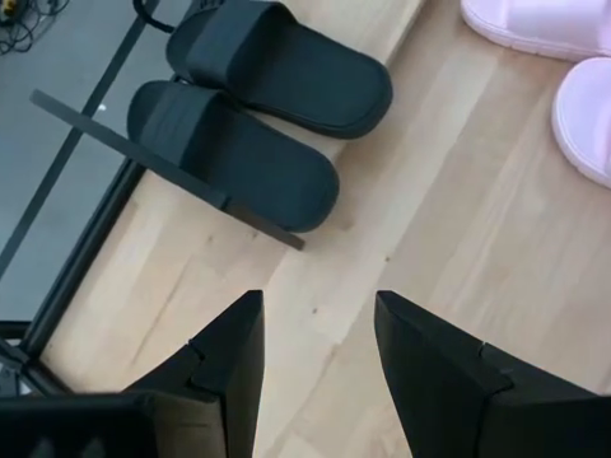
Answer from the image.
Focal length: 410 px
(1) Measured only along the gripper's pointing direction, how far away from the fingertips is the black slide located at x=190, y=122? A rough figure will do.
Solution: about 28 centimetres
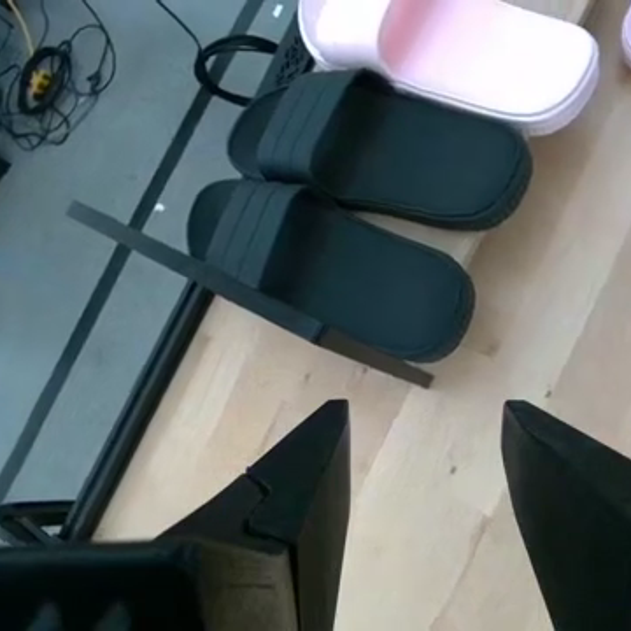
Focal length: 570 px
(2) Measured only along the gripper's pointing direction, how far away from the fingertips is the black slide located at x=423, y=163? A rough figure will do.
Solution: about 30 centimetres
